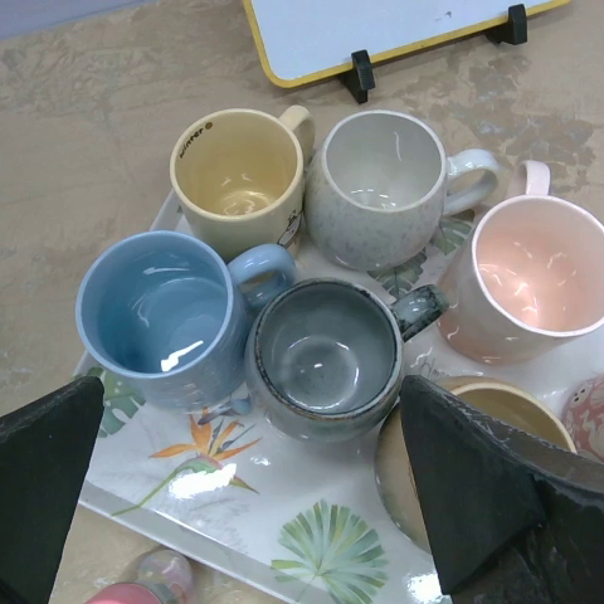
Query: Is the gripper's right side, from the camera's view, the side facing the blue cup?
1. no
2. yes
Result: 1.
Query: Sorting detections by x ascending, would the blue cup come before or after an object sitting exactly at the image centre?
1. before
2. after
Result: 1.
